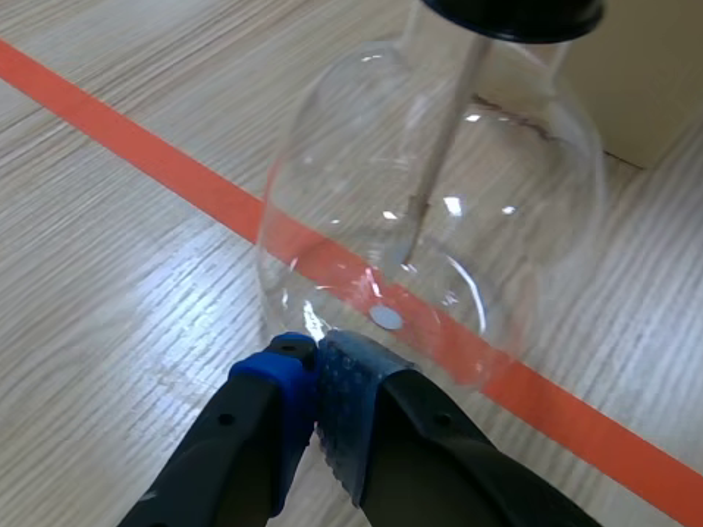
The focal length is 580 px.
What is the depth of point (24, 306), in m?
0.207
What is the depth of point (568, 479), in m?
0.182
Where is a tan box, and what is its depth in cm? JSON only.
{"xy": [659, 57], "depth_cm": 23.0}
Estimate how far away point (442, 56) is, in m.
0.118
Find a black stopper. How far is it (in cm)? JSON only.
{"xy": [512, 6], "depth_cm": 10.6}
